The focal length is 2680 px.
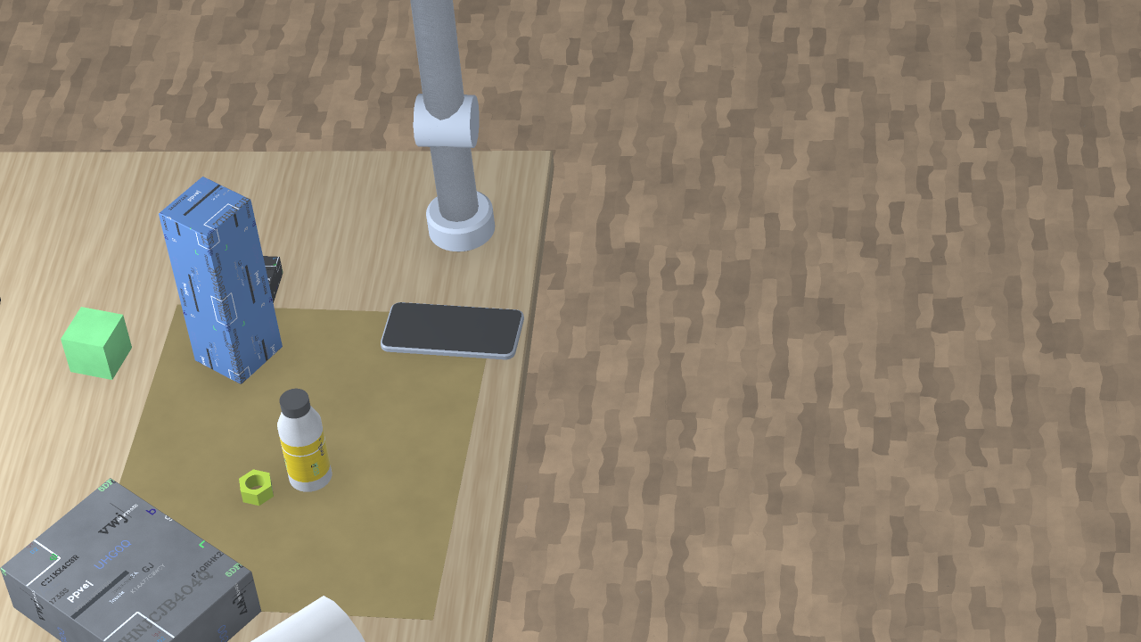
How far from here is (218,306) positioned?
9.264 ft

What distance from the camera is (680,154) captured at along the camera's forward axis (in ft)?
14.346

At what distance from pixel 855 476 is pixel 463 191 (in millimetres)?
1078

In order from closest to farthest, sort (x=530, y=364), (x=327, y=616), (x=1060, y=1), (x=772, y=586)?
(x=327, y=616), (x=772, y=586), (x=530, y=364), (x=1060, y=1)

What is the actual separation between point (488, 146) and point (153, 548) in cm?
185.8

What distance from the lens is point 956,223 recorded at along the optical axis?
13.802 feet

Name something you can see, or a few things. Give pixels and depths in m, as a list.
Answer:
- phone [452, 331]: 2.925 m
- box [221, 279]: 2.798 m

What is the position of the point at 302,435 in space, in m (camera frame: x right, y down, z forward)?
(-0.273, 0.117, 2.726)

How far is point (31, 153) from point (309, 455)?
68.5cm

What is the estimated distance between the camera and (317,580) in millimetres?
2697

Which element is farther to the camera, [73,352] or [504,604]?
[504,604]

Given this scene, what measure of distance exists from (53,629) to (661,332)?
1.595 m

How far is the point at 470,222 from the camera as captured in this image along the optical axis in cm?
300.9

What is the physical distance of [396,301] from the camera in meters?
2.977

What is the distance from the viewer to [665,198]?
430.0 cm

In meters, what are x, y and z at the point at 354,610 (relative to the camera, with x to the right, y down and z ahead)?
(-0.215, 0.288, 2.666)

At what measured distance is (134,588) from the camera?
2.625 meters

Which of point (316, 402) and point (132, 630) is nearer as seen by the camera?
point (132, 630)
